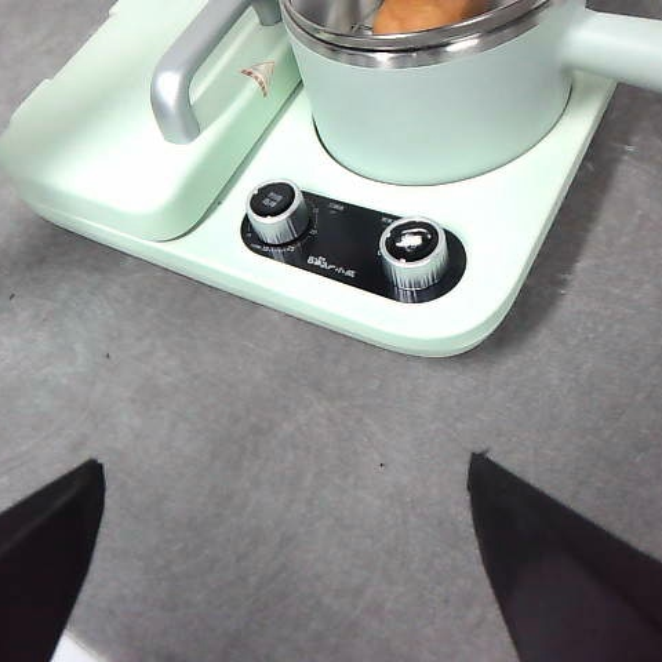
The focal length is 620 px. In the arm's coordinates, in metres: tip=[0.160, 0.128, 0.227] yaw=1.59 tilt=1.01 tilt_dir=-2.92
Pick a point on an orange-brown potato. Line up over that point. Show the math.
Orange-brown potato: at (417, 21)
Where the gripper would land: (426, 642)
Offset right in the image ≈ 0.045 m
Offset up in the image ≈ 0.251 m
Image right, in the arm's axes = (cos(yaw), sin(yaw)) = (cos(1.59), sin(1.59)) = (-0.019, 1.000)
Image up, in the arm's axes = (-sin(yaw), cos(yaw)) = (-1.000, -0.019)
Move = offset right × image right + offset up × image up = 0.045 × (-0.019, 1.000) + 0.251 × (-1.000, -0.019) = (-0.252, 0.040) m
Goal = tip + move = (0.160, 0.128) + (-0.252, 0.040) = (-0.092, 0.168) m
Distance to move = √((-0.252)² + 0.040²) = 0.255 m
Lined up to begin with (within 0.02 m)? 0.255 ≥ 0.02, so no
